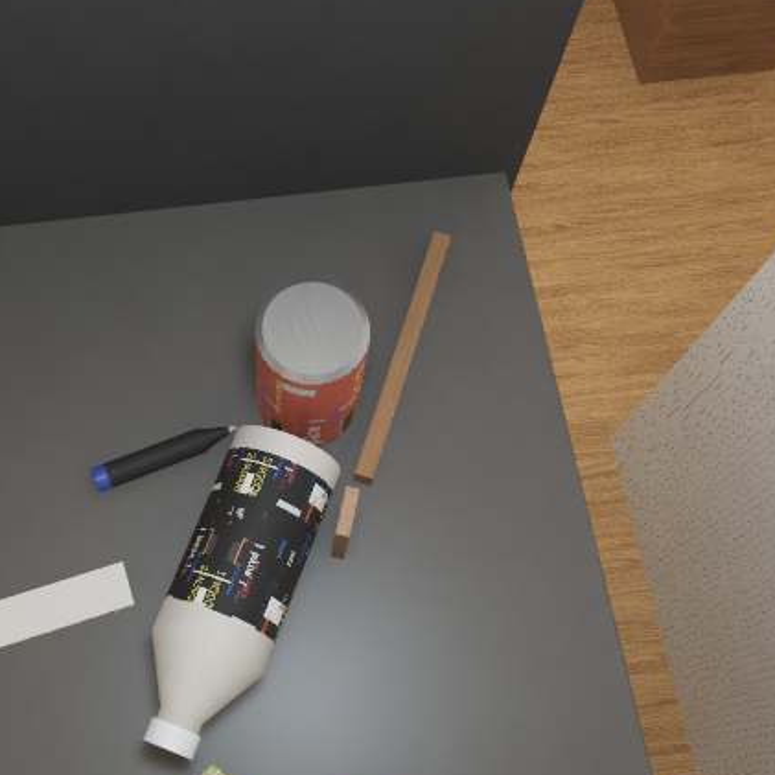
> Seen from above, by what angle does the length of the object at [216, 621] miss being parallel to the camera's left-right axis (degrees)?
71°.
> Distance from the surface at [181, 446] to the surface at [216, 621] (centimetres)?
13cm.
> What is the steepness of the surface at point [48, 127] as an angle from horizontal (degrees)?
90°.
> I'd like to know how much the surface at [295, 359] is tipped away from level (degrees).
1°.
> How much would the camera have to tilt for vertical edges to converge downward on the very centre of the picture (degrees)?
22°.
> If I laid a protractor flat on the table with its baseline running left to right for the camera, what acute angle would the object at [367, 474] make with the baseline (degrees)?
73°.
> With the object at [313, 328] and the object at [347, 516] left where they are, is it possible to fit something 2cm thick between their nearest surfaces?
Yes.
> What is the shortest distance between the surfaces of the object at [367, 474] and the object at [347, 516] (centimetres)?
2cm.
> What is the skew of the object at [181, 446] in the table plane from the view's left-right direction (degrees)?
24°.
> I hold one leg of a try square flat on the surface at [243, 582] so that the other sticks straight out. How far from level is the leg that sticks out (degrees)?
76°.
